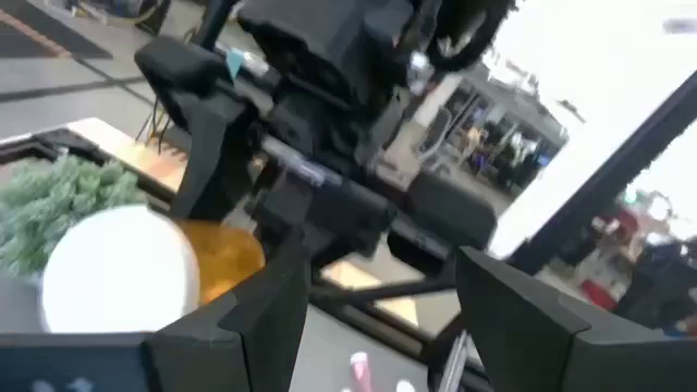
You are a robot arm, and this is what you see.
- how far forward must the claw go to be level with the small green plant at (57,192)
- The small green plant at (57,192) is 8.5 inches ahead.
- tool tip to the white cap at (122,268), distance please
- The gap is 2.9 inches.
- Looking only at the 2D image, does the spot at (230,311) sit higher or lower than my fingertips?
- The spot at (230,311) is lower in the 2D image.
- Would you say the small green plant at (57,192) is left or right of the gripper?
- My answer: left.
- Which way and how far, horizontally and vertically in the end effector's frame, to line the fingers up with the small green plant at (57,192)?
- To center the small green plant at (57,192) on the tool axis, the gripper moves 11.4 inches left and 2.0 inches down.
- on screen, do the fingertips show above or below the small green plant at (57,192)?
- In the picture, the fingertips are below the small green plant at (57,192).
